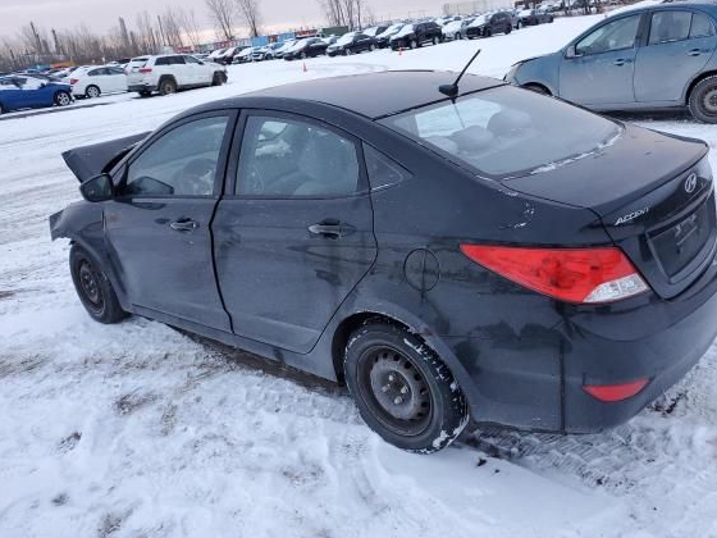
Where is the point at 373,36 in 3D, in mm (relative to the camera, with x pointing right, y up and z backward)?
(994, 15561, -43342)

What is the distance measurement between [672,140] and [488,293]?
1.40m

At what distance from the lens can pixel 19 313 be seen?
5.38m

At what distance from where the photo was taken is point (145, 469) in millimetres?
3144

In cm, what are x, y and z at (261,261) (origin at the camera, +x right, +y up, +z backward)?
(-49, 4, -326)

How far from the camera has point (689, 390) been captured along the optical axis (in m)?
3.16

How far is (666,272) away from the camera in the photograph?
2.43 meters

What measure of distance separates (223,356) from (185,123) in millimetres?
1499

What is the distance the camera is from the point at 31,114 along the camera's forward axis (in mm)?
25386

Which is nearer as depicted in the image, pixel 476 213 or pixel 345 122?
pixel 476 213

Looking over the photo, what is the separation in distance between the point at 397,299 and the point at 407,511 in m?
0.89

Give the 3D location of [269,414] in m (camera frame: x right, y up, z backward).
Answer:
(-0.48, -0.79, -3.48)

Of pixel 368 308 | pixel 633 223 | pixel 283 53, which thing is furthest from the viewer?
pixel 283 53

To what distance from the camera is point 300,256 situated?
10.1ft

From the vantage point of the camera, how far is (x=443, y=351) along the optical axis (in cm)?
262

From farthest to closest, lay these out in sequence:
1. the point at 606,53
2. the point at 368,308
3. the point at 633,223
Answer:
the point at 606,53
the point at 368,308
the point at 633,223

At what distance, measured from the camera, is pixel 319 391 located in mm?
3674

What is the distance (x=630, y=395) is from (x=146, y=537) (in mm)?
2045

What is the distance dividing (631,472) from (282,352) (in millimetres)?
1772

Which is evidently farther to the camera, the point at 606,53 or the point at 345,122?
the point at 606,53

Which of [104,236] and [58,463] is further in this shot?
[104,236]

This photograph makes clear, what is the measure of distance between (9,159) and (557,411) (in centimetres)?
1479

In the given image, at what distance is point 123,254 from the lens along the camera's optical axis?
4.26m
